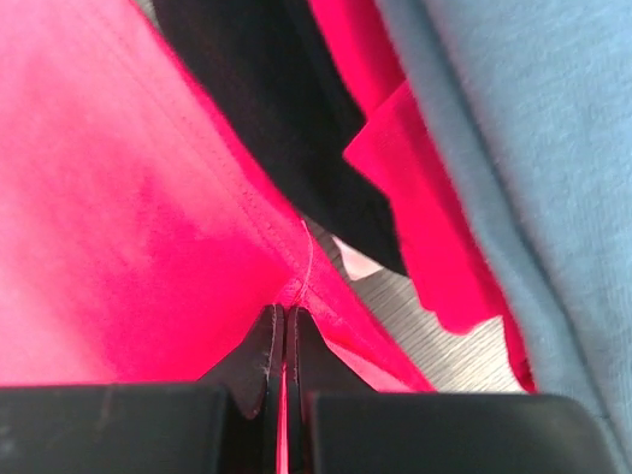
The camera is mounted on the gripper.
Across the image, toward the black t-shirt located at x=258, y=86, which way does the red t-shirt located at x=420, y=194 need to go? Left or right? left
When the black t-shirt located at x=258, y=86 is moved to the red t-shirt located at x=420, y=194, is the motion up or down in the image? down
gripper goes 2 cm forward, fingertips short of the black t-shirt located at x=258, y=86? Yes.
